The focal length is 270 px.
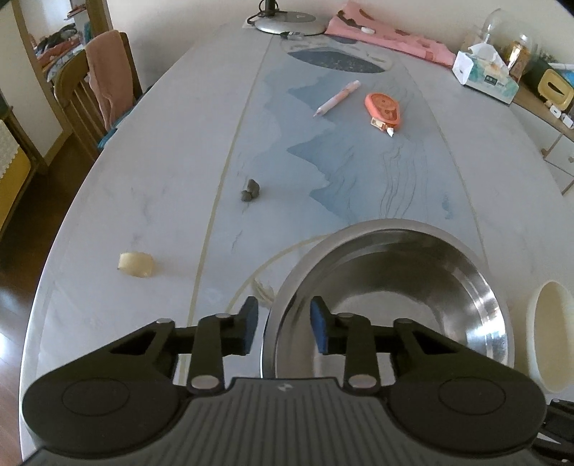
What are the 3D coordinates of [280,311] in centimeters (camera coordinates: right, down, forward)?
(-0.2, 4.1, 14.8)

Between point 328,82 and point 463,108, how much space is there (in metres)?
0.275

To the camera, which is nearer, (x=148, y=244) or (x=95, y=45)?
(x=148, y=244)

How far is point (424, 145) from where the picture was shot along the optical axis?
1.026 ft

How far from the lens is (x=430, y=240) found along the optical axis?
177mm

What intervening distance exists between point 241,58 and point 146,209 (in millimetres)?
358

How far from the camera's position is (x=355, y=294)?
206 mm

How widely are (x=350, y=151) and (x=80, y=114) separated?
2.458ft

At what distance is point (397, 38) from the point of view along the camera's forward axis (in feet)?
1.753

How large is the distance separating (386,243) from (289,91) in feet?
0.947

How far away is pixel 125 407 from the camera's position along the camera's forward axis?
4.3cm

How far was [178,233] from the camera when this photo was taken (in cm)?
23.4

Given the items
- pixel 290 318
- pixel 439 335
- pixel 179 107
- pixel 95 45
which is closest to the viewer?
pixel 439 335

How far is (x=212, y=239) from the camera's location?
23.3cm

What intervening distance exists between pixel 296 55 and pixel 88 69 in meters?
0.672

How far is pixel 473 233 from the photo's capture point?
24.8cm

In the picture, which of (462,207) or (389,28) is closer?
(462,207)

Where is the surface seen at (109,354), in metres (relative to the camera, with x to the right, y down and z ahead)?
(-0.052, 0.034, 0.062)

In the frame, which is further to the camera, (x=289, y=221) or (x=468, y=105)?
(x=468, y=105)

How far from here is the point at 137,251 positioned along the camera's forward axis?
22.3 cm

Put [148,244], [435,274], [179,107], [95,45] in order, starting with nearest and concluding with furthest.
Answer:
[435,274] → [148,244] → [179,107] → [95,45]

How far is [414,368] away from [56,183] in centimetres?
189.6

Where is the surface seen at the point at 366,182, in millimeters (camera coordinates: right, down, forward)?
(88, -59, 273)
